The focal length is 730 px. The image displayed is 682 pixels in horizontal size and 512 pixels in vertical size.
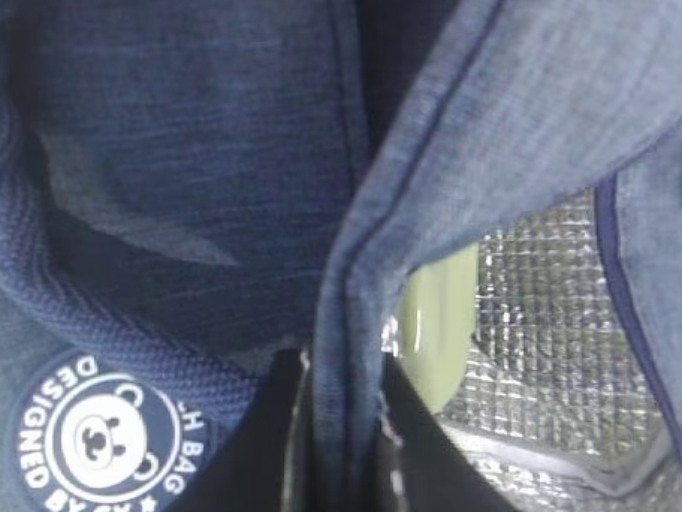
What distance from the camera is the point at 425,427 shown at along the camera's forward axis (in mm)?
93

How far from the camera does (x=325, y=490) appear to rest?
0.10m

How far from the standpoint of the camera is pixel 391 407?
98mm

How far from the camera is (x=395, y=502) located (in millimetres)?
78

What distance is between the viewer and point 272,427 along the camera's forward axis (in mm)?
92

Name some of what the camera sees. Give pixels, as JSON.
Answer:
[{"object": "lunch box", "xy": [432, 316]}]

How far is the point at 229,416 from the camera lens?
0.444ft

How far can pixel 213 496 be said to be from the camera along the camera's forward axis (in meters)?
0.08
